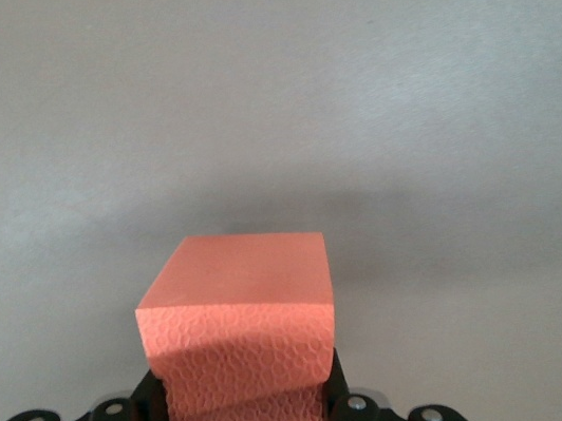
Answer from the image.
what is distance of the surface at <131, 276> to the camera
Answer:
around 28 centimeters
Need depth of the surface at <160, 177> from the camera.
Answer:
around 27 centimeters
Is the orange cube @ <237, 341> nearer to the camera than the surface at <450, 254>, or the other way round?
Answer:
the orange cube @ <237, 341>
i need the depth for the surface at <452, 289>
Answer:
around 25 centimeters
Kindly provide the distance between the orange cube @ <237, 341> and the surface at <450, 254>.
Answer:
around 18 centimeters
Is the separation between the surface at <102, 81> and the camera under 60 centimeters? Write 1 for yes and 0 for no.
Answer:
1
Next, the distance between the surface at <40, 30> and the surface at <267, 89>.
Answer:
around 15 centimeters
